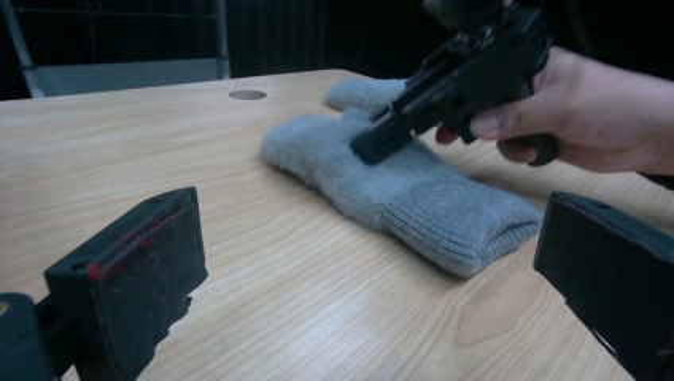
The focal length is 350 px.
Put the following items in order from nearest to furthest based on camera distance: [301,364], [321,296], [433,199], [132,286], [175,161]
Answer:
[132,286], [301,364], [321,296], [433,199], [175,161]

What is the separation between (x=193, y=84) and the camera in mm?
486

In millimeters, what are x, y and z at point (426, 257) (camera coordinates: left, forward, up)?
(-54, 203, -40)

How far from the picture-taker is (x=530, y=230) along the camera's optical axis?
0.698 ft

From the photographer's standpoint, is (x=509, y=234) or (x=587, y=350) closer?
(x=587, y=350)

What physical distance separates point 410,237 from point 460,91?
89mm

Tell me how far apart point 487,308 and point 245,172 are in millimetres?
196

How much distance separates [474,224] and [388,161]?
79mm

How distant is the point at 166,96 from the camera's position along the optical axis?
432 mm

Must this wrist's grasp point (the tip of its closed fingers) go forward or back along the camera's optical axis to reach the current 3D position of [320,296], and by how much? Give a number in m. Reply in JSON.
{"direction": "forward", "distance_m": 0.058}

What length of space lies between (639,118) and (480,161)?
13.9cm

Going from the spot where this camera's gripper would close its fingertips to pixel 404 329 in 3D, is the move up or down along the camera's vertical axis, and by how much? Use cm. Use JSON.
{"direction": "down", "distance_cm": 5.7}

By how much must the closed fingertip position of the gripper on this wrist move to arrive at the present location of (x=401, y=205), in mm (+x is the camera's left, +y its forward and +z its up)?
(-29, 94, -3)

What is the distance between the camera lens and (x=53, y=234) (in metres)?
0.193

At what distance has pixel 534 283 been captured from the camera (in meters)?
0.192

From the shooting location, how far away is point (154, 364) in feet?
0.435

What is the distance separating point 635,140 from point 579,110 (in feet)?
0.135

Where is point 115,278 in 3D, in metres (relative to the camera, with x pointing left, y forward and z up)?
(0.038, 0.059, -0.015)

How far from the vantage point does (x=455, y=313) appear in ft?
0.551

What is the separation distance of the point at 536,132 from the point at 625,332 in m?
0.183

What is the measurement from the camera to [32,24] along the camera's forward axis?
34.22 inches

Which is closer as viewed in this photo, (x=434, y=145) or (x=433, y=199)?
(x=433, y=199)

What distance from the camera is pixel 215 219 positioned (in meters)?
0.218

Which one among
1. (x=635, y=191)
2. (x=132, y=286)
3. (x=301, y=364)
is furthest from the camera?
(x=635, y=191)

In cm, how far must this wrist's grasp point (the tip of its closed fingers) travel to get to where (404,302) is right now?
8.1

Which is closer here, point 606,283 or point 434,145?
point 606,283

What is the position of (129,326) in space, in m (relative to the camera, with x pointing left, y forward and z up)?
(0.038, 0.063, -0.025)
